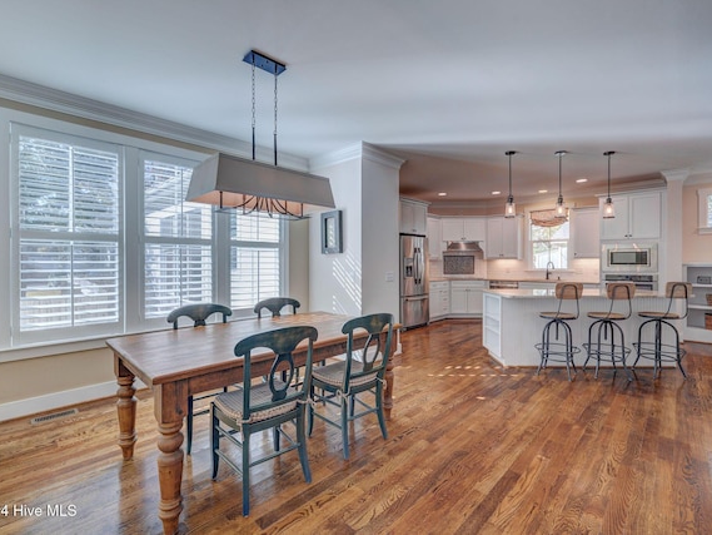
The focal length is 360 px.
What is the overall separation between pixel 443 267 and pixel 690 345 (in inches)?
176

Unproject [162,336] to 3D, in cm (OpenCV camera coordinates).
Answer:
(-138, 49, 260)

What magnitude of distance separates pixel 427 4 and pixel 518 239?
6602mm

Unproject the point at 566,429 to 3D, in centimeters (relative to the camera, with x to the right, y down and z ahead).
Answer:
(163, 125, 276)

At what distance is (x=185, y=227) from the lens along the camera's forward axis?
3.95m

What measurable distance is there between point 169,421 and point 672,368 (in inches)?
209

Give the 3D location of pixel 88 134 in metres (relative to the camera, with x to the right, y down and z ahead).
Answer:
(-2.43, -1.21, 3.33)

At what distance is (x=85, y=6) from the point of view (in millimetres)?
2068

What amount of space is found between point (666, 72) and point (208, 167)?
340 centimetres

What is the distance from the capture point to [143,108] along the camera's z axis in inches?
137

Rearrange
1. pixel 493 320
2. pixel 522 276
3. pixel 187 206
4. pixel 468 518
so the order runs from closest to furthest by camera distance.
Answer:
1. pixel 468 518
2. pixel 187 206
3. pixel 493 320
4. pixel 522 276

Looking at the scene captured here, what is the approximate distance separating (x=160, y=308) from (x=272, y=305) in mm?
1262

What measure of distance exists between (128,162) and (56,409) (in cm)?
232

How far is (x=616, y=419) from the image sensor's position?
9.58 ft

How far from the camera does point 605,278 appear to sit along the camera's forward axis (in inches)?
245

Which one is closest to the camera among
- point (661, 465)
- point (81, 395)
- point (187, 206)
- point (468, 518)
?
point (468, 518)

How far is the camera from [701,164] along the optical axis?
5.17m

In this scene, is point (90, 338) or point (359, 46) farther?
point (90, 338)

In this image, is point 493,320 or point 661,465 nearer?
point 661,465

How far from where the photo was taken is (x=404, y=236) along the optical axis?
252 inches

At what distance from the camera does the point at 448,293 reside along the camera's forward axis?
7890 mm

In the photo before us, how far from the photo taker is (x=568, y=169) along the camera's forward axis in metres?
5.45

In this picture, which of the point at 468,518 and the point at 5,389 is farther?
the point at 5,389
